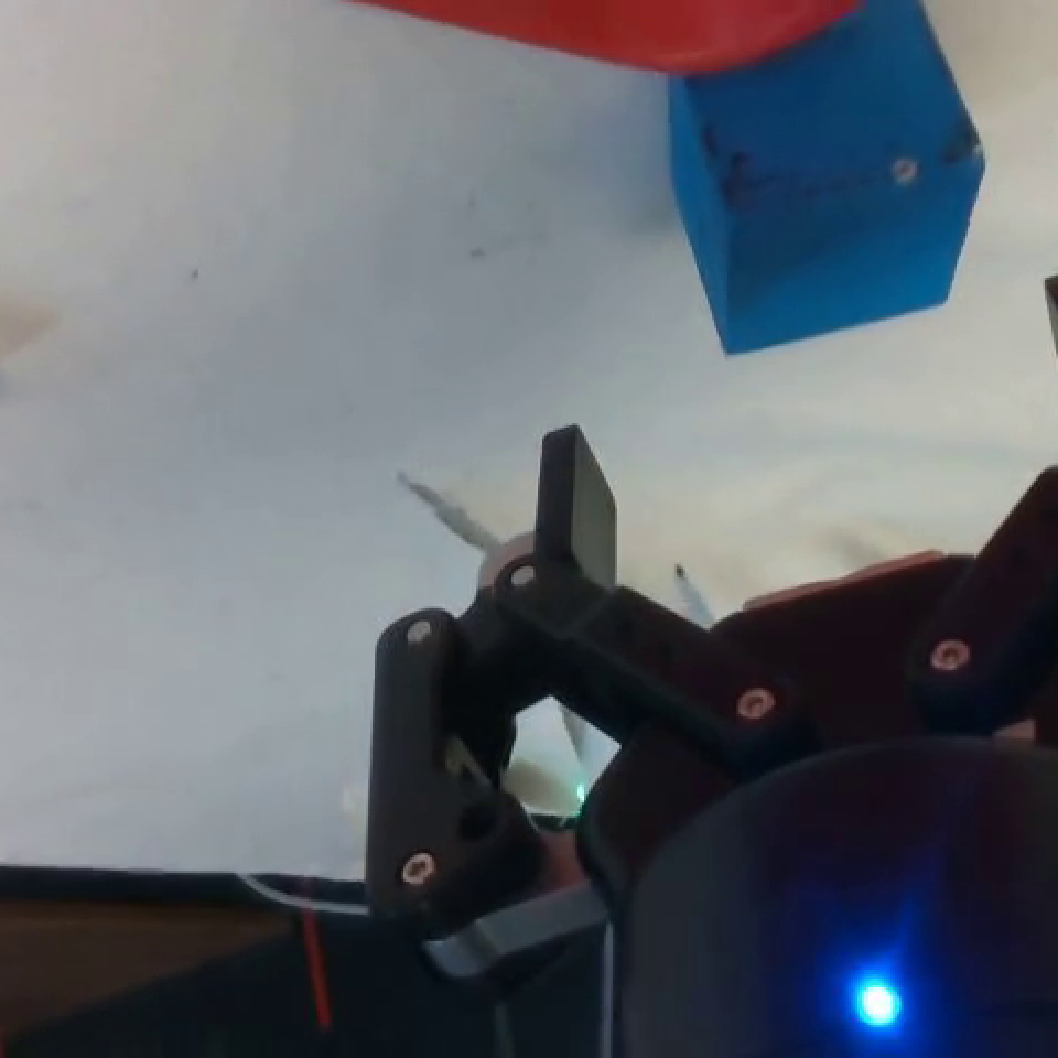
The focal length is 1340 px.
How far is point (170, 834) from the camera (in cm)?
68.3
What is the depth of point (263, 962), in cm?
110.4
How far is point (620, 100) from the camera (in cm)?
28.2
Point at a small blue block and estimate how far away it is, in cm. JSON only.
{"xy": [825, 159], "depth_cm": 25.0}
